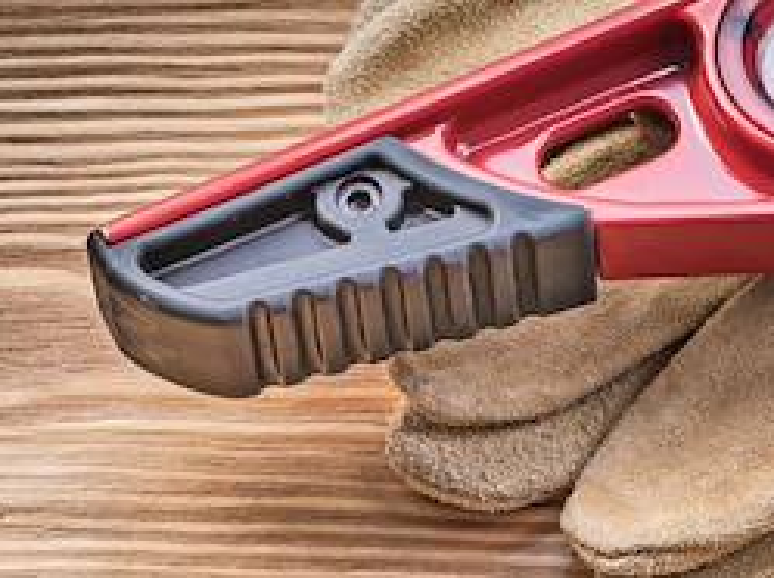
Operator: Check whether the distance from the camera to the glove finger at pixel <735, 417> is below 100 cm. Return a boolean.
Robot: true
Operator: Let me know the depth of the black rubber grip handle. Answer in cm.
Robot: about 58.6 cm
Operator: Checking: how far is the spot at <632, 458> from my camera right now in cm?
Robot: about 62.7 cm
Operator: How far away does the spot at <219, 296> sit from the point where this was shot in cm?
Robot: about 58.4 cm
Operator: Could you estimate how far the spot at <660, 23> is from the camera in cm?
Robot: about 61.4 cm
